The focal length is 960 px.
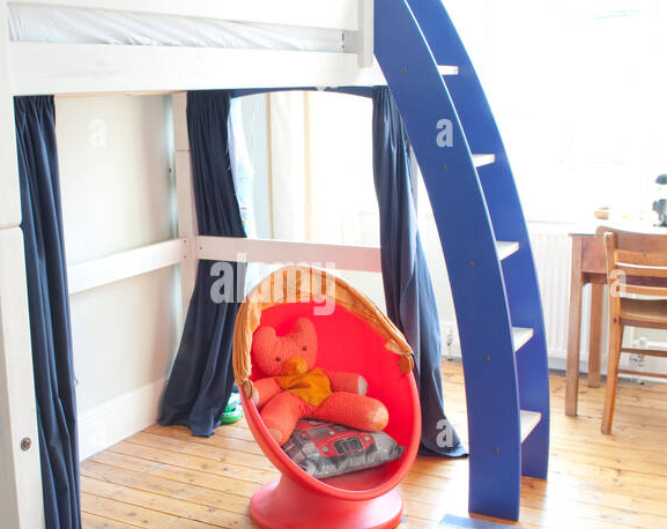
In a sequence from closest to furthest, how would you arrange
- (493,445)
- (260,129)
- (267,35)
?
(267,35) → (493,445) → (260,129)

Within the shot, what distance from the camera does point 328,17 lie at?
8.80 feet

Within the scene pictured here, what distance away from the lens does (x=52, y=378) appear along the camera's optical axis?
5.84ft

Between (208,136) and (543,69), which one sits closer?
(208,136)

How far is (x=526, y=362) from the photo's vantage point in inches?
133

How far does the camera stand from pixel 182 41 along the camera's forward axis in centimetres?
209

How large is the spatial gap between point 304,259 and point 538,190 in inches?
61.2

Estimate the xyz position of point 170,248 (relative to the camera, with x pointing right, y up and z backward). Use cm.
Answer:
(-66, 6, -386)

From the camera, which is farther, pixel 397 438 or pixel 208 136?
pixel 208 136

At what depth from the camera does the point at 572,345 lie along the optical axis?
159 inches

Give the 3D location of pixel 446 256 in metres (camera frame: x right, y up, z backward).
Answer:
(0.34, 0.02, -2.95)

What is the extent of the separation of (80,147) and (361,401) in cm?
141

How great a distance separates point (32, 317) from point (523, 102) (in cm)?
341

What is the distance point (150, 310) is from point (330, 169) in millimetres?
1137

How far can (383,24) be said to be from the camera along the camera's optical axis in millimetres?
2904

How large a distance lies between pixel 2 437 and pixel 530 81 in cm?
358

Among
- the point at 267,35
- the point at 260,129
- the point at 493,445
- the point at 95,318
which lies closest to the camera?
the point at 267,35

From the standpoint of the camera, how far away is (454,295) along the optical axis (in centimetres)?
300

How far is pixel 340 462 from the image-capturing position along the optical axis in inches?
117

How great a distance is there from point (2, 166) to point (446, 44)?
77.4 inches

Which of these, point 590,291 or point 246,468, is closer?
point 246,468

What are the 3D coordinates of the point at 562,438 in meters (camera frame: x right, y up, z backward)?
(0.88, -0.68, -3.72)

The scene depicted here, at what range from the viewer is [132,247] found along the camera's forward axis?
149 inches
